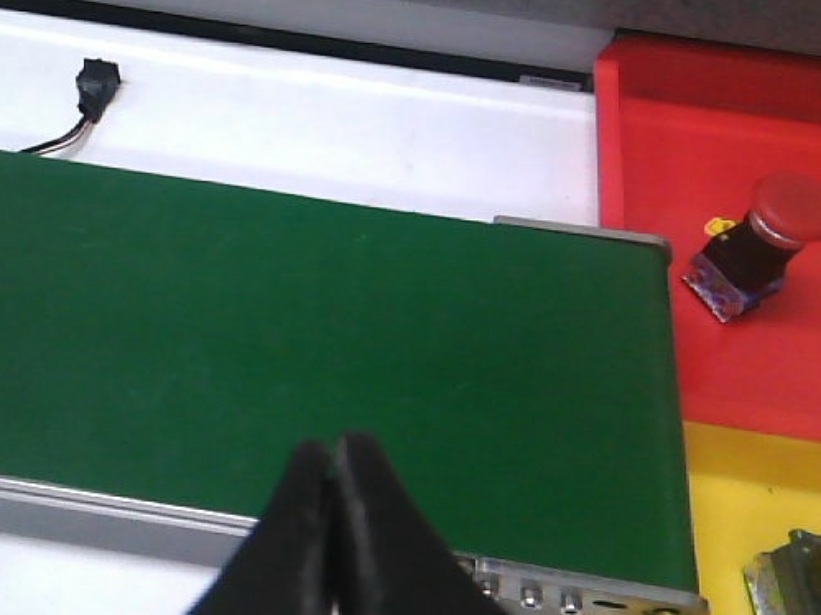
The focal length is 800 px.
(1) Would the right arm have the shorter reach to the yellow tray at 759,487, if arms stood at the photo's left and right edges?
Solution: Yes
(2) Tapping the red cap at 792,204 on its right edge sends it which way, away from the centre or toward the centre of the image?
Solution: Toward the centre
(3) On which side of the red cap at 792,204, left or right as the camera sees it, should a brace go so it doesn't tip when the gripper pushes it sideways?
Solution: Right
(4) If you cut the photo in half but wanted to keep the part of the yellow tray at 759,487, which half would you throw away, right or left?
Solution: Left
